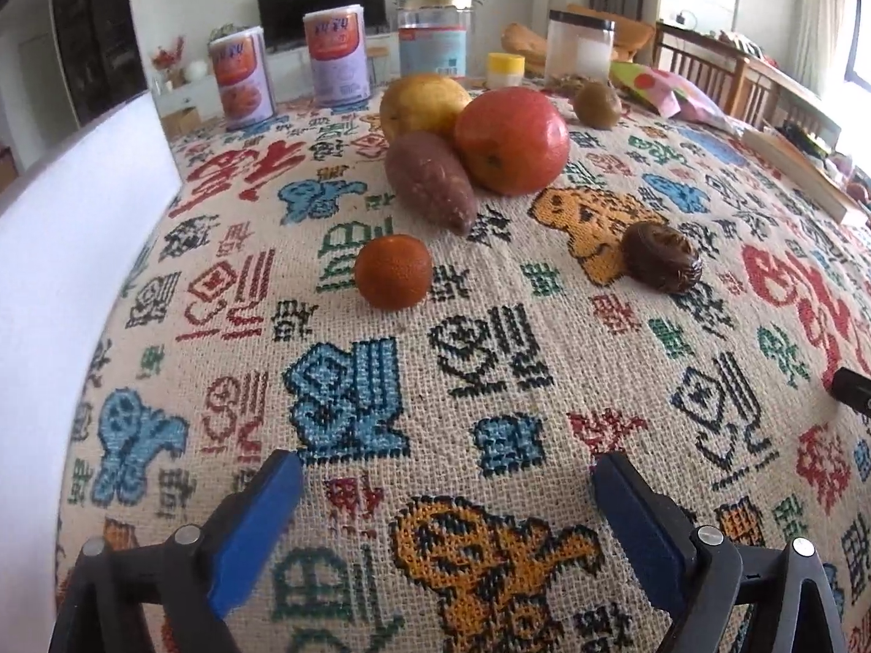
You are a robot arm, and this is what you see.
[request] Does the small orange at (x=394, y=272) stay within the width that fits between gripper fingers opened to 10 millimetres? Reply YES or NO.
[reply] NO
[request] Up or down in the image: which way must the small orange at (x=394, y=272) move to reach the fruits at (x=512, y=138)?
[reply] up
